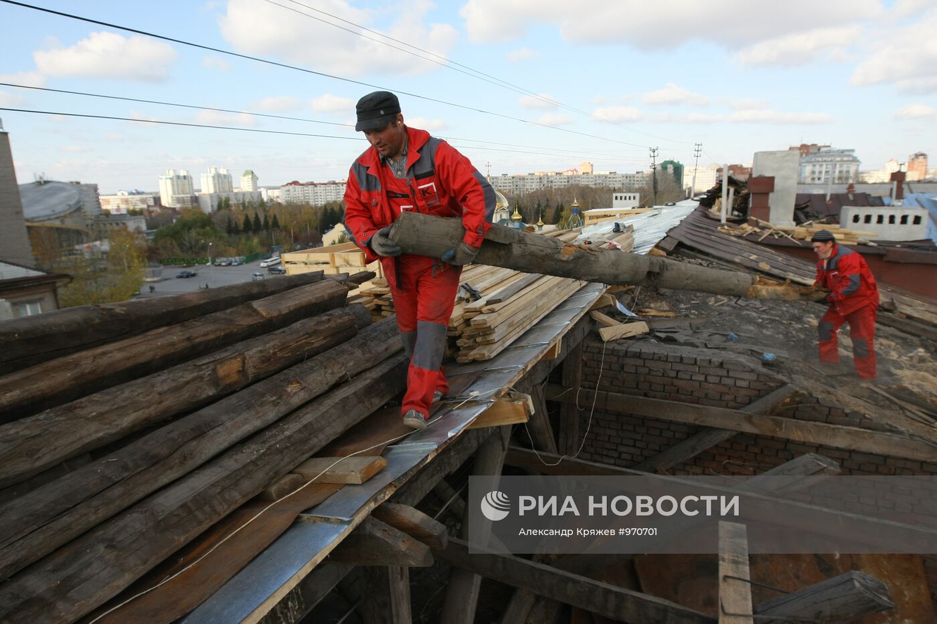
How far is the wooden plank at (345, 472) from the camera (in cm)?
218.4
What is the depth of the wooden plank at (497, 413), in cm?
286.1
